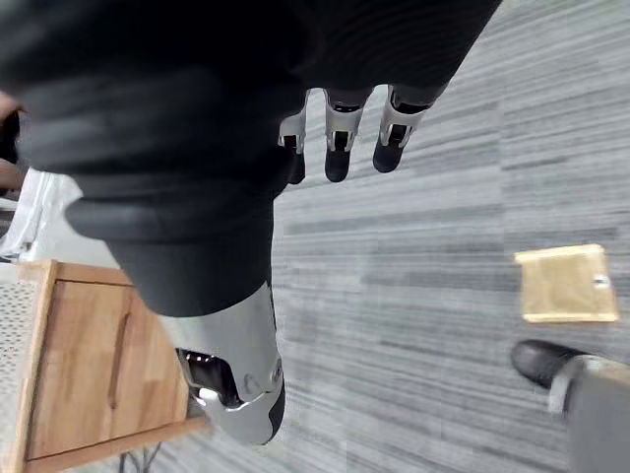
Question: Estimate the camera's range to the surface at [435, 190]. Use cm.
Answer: 60.1

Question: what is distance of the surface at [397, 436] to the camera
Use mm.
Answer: 553

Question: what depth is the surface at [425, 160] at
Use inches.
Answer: 24.6

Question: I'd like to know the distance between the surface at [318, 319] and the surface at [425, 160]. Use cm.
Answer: 42.4

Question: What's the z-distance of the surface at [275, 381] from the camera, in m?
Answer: 0.088

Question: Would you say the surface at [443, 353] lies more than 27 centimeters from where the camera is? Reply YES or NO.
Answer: YES.

